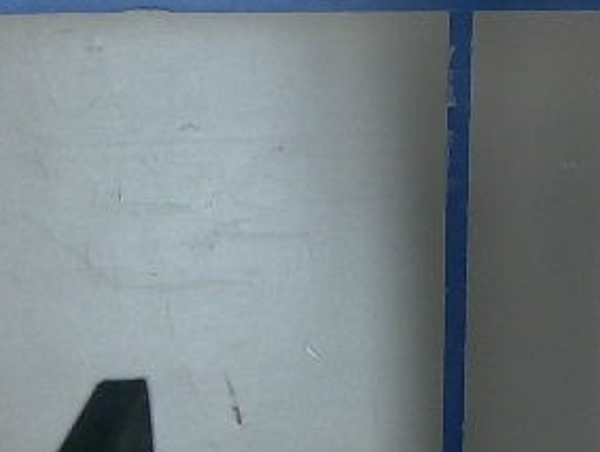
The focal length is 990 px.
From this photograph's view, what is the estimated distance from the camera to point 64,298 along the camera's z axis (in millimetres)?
471

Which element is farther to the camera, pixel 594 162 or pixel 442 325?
pixel 442 325

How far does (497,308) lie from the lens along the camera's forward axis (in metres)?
0.46

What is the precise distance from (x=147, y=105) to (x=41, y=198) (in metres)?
0.07

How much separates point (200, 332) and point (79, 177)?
0.296ft

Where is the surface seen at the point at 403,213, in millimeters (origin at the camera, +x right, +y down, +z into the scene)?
(47, -6, 446)

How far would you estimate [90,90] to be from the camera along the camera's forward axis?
43.9cm

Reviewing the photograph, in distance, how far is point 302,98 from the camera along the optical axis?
43.3cm

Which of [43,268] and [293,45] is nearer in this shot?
[293,45]

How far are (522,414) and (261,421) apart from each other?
0.12 metres

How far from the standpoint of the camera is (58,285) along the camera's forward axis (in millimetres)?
469

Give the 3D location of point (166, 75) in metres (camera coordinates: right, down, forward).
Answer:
(-0.058, -0.066, 0.435)

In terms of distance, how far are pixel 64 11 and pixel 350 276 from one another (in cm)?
17.2

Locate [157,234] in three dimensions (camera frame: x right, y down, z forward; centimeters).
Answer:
(-6.4, 0.3, 45.8)

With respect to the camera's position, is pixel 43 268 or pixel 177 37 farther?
pixel 43 268

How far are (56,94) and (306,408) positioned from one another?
185 mm

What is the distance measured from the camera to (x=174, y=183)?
0.45m

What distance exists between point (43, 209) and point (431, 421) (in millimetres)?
205

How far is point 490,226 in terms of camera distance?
444mm

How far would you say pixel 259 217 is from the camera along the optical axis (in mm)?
452

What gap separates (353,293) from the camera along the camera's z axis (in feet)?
1.51
